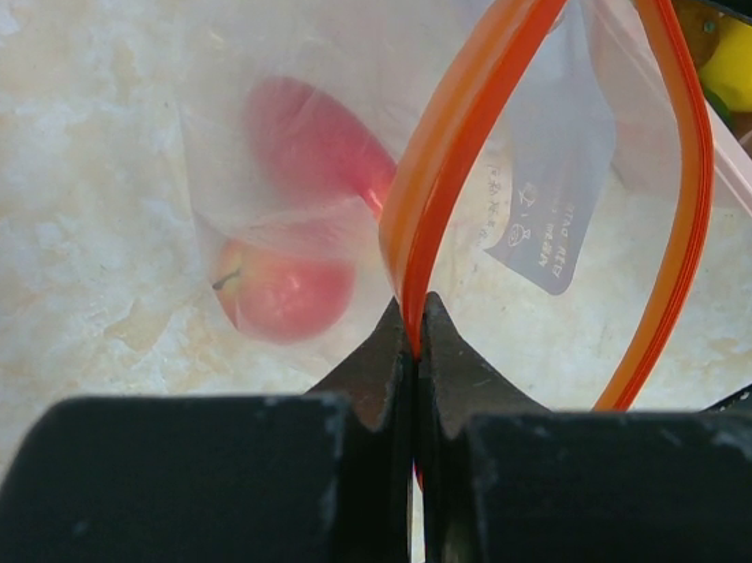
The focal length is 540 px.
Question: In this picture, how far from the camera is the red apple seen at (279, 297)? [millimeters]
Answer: 353 mm.

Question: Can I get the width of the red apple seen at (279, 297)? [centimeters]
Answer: 6.0 cm.

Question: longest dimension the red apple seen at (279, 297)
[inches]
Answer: 3.4 in.

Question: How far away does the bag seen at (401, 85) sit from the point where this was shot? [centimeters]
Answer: 37.0 cm.

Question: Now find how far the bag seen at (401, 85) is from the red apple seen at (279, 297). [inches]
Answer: 6.5 in.

